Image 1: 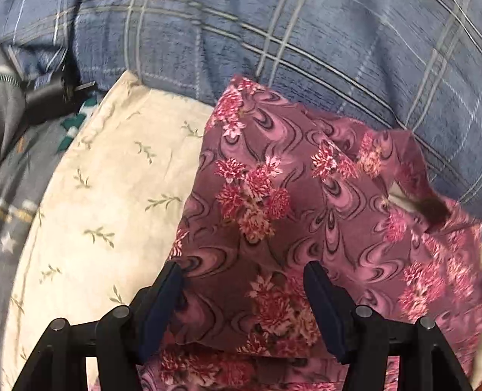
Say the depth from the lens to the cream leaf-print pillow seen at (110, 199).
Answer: Approx. 6.0 inches.
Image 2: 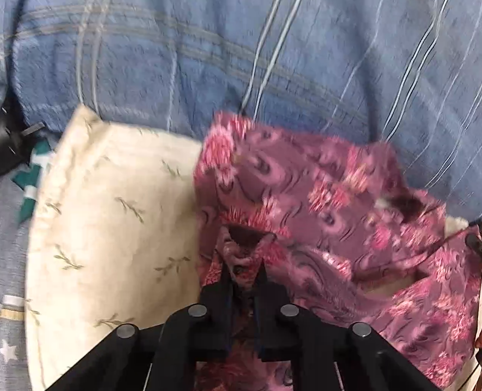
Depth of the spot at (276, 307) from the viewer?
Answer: Approx. 3.0 inches.
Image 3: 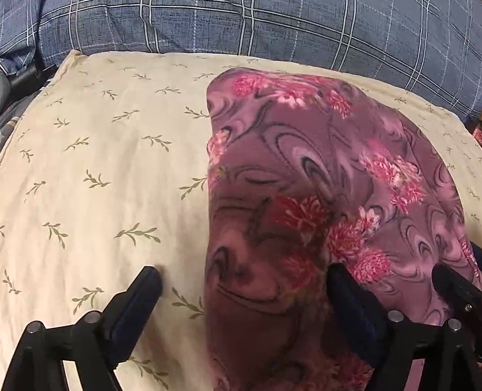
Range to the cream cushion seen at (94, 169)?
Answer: Approx. 5.5 inches.
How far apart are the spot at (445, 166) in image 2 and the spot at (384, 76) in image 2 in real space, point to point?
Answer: Approx. 6.1 inches.
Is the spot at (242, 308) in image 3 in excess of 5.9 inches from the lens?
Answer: No.
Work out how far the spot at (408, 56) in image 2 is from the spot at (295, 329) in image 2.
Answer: Approx. 8.2 inches.
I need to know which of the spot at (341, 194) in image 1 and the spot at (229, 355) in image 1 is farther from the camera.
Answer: The spot at (341, 194) in image 1.
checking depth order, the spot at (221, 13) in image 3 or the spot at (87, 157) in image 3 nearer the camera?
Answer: The spot at (87, 157) in image 3.
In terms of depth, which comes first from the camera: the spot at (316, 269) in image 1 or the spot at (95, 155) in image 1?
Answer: The spot at (316, 269) in image 1.
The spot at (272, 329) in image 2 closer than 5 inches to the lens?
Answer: Yes.
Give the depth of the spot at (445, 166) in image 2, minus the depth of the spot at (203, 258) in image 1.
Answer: 2.9 inches.
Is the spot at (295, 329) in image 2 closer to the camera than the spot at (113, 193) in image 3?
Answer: Yes.
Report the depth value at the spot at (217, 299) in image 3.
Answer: Approx. 3.5 inches.
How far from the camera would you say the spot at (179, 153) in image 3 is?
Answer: Approx. 6.2 inches.
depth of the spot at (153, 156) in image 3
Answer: Approx. 6.0 inches.
